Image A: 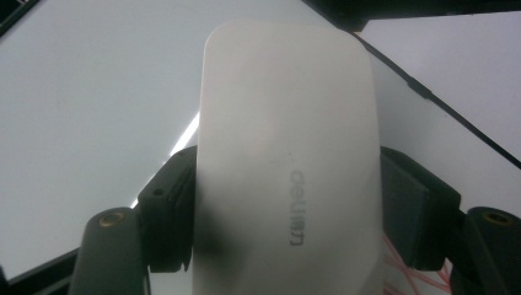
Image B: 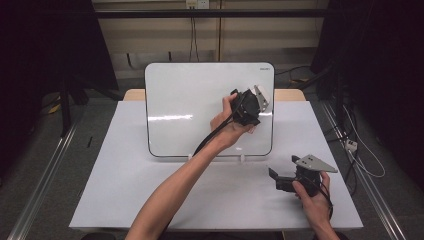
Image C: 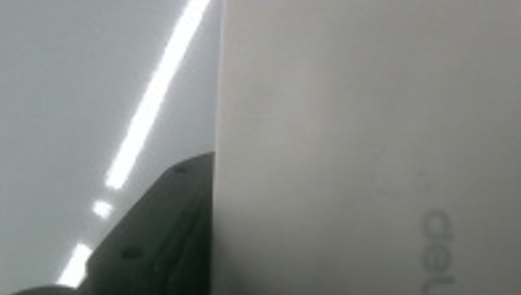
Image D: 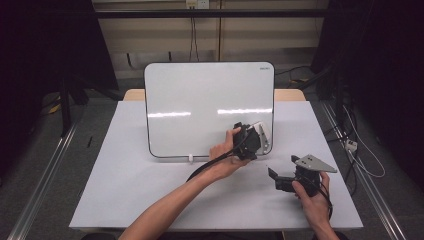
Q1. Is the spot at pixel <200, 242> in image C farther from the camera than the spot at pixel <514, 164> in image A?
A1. no

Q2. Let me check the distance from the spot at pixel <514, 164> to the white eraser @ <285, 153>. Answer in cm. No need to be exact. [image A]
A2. roughly 22 centimeters

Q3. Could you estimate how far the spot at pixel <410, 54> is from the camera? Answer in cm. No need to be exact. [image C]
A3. roughly 9 centimeters

